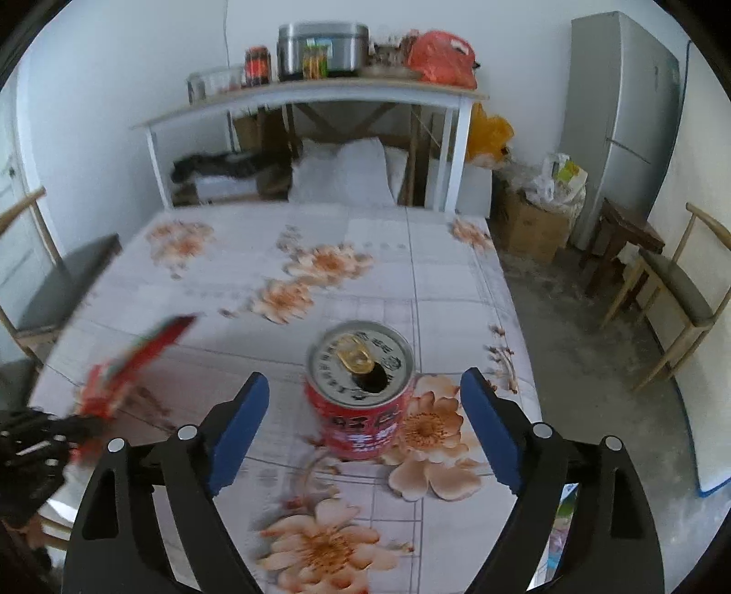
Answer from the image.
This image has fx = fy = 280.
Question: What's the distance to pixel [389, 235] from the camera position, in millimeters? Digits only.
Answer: 417

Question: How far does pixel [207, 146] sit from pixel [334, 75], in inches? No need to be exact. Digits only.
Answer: 41

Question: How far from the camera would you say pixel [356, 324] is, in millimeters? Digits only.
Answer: 164

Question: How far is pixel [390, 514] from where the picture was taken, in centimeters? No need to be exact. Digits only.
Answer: 15

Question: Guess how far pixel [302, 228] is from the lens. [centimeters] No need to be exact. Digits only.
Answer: 43

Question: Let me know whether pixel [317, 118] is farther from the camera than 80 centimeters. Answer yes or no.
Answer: Yes.

